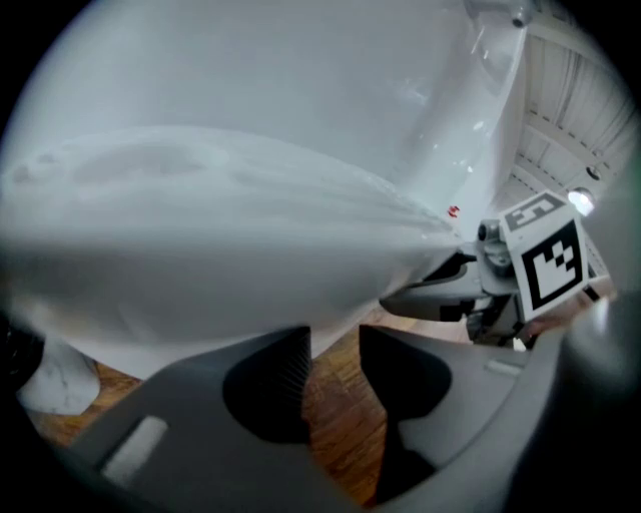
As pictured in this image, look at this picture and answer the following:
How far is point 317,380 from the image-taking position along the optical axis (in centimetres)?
33.6

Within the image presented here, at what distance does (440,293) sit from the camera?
12.1 cm

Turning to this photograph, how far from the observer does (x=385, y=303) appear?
5.73 inches

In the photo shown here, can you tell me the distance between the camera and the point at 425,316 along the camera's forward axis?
0.129 metres

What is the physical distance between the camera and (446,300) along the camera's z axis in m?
0.117

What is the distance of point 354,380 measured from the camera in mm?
348

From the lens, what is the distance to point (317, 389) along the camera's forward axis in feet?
1.046

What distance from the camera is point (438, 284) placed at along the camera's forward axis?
13.0cm

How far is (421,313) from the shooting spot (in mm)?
130
